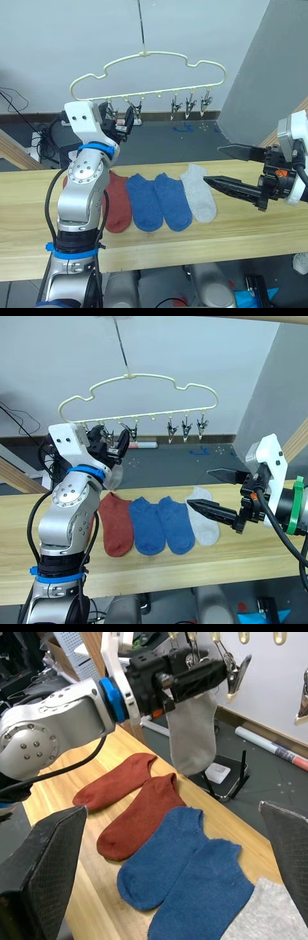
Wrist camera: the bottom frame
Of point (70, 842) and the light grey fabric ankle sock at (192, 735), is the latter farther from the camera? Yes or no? Yes.
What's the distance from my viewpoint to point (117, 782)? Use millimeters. Roughly 507 mm.
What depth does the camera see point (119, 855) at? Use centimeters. Roughly 39.2 cm.
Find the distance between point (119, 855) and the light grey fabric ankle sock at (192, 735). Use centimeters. Roughly 21.7 cm.
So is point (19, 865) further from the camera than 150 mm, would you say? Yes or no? No.
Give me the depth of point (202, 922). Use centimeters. Roughly 30.4 cm.
